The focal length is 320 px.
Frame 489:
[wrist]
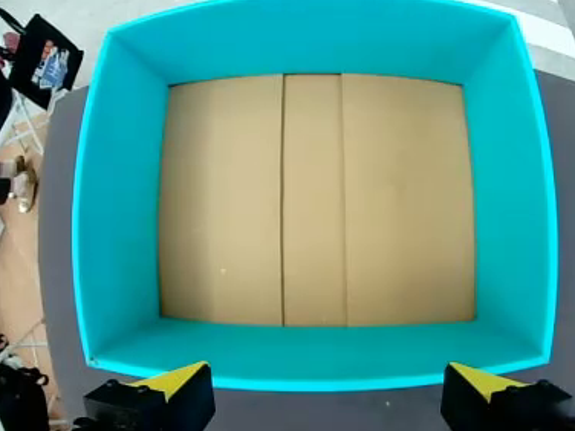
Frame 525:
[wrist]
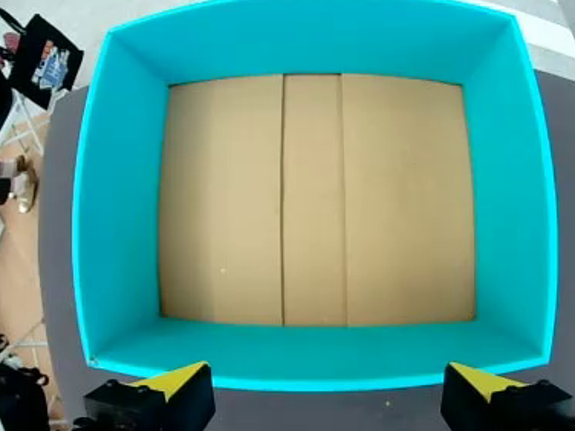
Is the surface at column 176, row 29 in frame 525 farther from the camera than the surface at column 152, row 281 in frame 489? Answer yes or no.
no
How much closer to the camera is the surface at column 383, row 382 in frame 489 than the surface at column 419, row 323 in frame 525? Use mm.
126
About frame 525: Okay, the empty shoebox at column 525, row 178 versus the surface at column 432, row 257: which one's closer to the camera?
empty shoebox at column 525, row 178
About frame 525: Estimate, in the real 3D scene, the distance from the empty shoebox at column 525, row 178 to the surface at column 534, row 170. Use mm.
16
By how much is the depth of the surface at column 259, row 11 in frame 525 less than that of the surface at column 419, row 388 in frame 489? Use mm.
65
